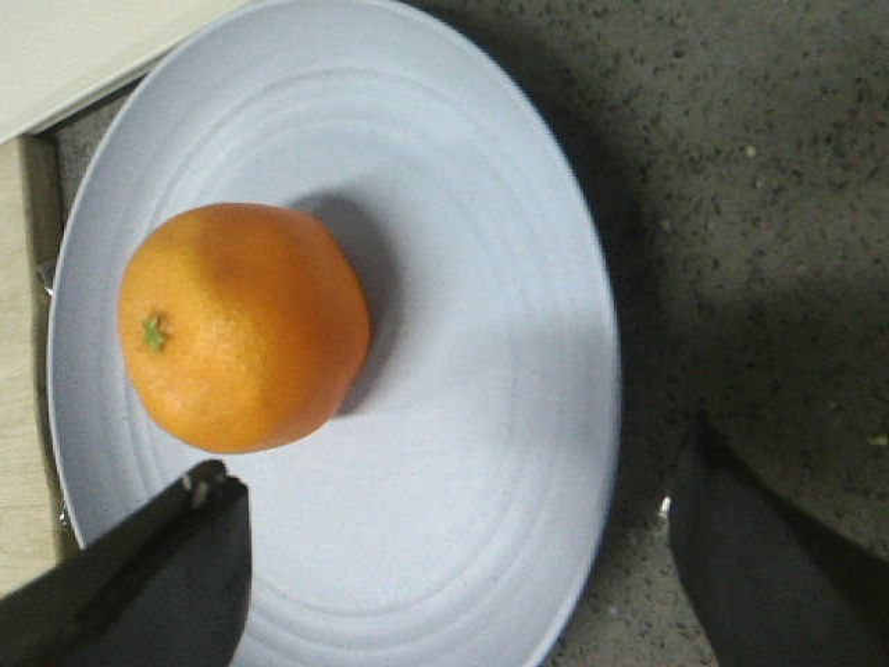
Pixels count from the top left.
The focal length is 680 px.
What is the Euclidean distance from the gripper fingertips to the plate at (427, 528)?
3.9 in
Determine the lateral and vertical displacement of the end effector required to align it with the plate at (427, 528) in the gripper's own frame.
0.3 in to the left / 2.5 in down
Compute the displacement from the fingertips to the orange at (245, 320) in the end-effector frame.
2.1 in to the left / 0.4 in up / 2.5 in forward
